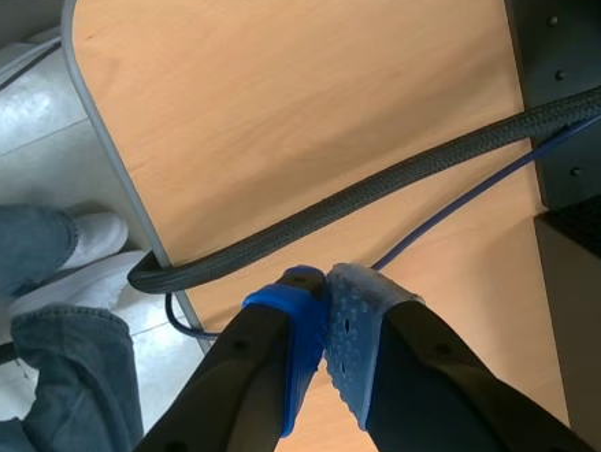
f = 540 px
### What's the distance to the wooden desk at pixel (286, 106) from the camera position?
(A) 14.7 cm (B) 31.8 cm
B

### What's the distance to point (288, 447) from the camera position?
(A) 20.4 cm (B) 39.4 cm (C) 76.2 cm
B

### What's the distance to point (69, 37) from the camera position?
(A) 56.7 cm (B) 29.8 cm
B

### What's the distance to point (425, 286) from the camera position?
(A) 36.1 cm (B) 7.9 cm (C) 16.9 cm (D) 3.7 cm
A

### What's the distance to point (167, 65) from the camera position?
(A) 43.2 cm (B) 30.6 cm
B

